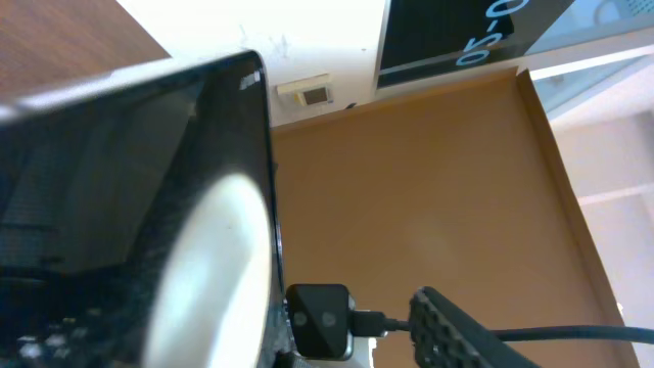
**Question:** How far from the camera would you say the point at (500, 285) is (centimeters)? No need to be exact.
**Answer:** 80 centimeters.

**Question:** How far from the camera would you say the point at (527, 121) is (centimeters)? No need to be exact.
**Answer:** 87 centimeters.

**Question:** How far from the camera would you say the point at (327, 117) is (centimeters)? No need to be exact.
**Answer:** 91 centimeters.

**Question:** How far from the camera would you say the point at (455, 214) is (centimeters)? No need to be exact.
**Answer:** 84 centimeters.

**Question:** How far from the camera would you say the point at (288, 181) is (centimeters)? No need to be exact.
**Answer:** 92 centimeters.

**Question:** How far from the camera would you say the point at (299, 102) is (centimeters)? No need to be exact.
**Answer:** 79 centimeters.

